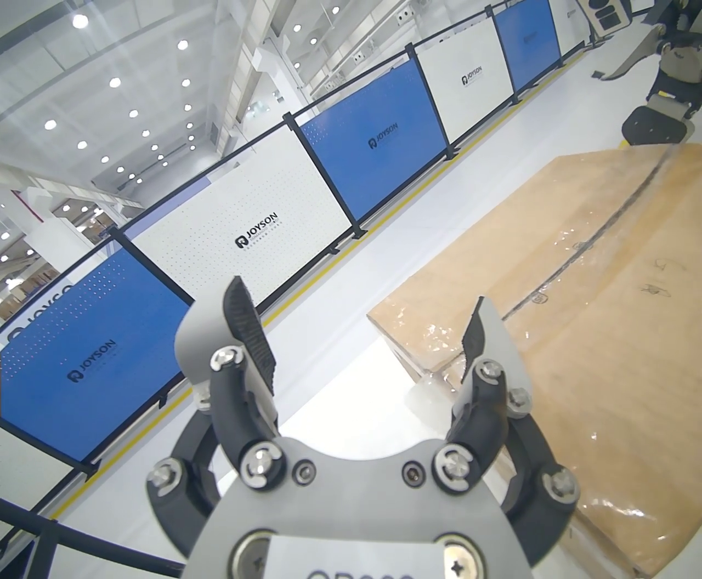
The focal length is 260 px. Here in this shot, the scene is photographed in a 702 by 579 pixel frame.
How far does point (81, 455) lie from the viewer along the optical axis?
5.647 feet

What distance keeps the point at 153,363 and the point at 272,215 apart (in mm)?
1432

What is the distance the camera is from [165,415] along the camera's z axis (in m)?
1.82

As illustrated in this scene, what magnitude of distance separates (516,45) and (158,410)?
509.4 centimetres

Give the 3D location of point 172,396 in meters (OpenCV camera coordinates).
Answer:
(-1.455, 0.842, 1.984)

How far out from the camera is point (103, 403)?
1773 millimetres

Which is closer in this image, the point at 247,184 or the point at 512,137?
the point at 247,184

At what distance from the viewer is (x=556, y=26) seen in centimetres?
296.4

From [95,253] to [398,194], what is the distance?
98.68 inches

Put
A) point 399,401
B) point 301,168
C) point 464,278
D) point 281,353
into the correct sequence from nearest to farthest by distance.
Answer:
point 464,278
point 399,401
point 281,353
point 301,168

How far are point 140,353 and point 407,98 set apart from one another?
307.3 cm

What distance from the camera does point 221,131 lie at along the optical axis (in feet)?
28.46

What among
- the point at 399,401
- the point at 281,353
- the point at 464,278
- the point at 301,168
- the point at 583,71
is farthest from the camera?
the point at 583,71

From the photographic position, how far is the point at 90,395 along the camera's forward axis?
1725mm

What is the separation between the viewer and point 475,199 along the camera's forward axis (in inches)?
73.22

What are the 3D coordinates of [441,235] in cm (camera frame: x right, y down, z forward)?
(55.9, -36.2, 175.8)

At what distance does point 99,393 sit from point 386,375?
2.40 meters

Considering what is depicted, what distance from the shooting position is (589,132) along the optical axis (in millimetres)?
1746

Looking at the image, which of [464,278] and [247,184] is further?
[247,184]

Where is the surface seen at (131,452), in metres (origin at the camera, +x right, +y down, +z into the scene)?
(-1.539, 1.104, 1.661)

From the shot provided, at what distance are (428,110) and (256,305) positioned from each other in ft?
8.01

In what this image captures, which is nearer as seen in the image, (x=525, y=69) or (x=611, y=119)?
(x=611, y=119)

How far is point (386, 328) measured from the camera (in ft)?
0.76
